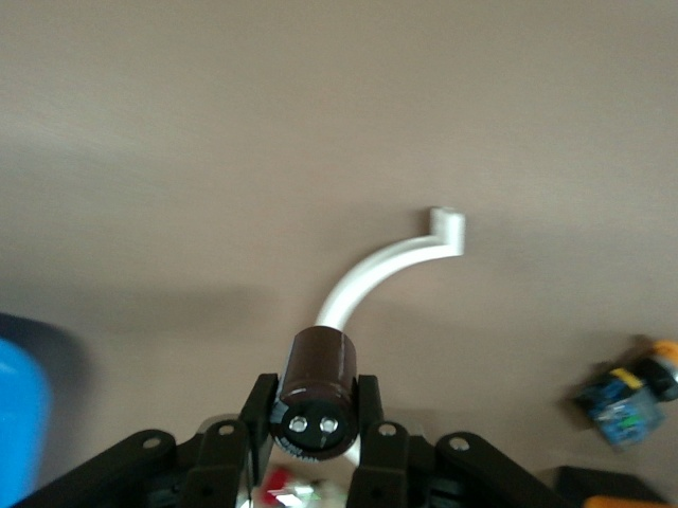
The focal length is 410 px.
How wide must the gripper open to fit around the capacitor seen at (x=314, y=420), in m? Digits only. 0.026
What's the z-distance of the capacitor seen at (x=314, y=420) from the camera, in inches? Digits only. 5.4
